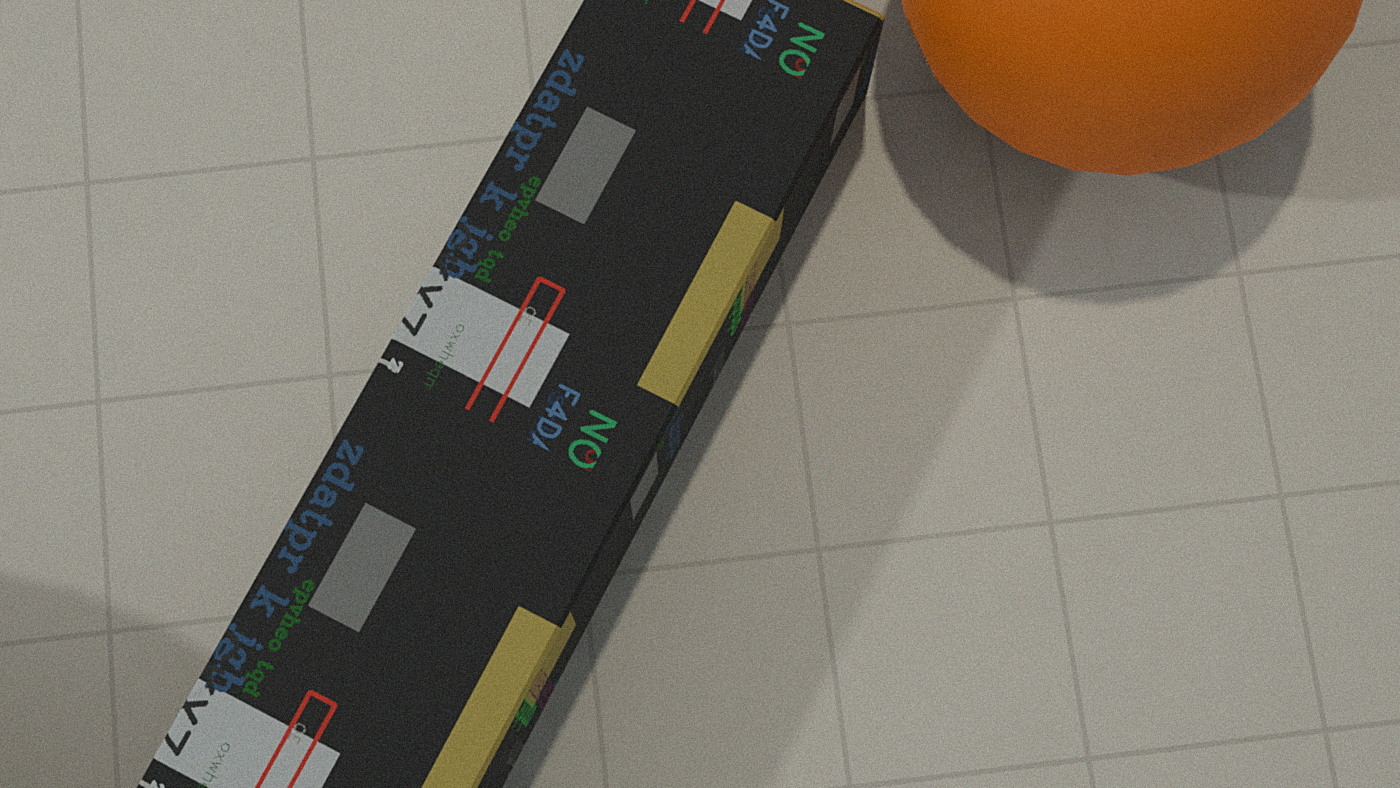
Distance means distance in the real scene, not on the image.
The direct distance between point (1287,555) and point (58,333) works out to 8.9 inches.
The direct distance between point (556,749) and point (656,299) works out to 3.2 inches.
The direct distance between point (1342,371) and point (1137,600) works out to 2.3 inches.
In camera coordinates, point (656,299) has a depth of 13.1 inches.
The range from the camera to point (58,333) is 14.5 inches.
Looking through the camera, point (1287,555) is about 14.2 inches away.
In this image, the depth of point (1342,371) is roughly 14.5 inches.
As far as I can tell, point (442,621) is 12.6 inches from the camera.
